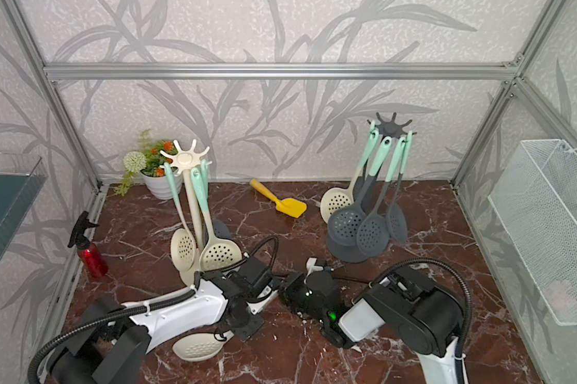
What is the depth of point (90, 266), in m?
0.99
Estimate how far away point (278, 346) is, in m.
0.89
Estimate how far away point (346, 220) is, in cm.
95.1
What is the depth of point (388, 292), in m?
0.60
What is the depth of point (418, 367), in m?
0.86
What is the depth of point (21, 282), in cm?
91.1
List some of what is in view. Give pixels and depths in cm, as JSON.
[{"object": "dark grey utensil rack stand", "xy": [393, 128], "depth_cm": 77.2}]
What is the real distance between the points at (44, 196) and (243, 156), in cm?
56.7
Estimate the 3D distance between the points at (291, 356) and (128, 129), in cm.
77.5
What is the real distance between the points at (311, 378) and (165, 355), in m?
0.34
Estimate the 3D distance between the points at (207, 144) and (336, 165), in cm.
41.8
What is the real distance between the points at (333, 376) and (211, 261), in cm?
37.6
